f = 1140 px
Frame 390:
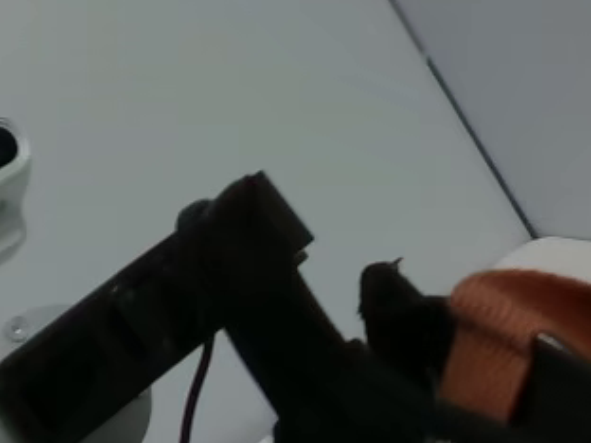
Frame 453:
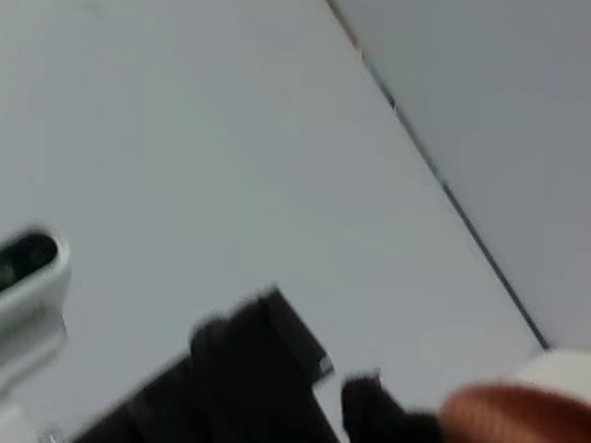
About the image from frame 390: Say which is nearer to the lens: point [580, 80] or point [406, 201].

Point [580, 80].

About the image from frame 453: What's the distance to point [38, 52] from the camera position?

35.3 inches.

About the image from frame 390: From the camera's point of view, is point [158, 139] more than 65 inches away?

No.

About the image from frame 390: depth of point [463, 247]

39.9 inches.

